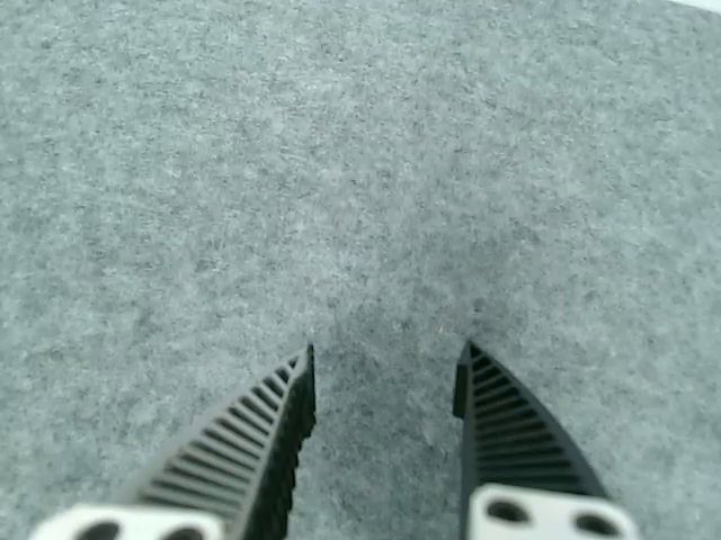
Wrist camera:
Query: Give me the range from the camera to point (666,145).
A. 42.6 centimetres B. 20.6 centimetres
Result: B. 20.6 centimetres
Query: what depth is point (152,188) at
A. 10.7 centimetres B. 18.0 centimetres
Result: B. 18.0 centimetres
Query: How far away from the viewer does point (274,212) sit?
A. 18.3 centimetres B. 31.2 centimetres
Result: A. 18.3 centimetres
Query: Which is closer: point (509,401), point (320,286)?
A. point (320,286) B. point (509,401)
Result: B. point (509,401)
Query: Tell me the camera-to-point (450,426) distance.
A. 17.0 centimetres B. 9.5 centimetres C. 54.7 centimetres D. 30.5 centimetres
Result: A. 17.0 centimetres
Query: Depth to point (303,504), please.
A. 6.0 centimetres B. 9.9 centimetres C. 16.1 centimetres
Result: C. 16.1 centimetres
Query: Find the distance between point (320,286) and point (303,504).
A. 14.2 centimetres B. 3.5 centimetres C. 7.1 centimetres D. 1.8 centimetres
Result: C. 7.1 centimetres
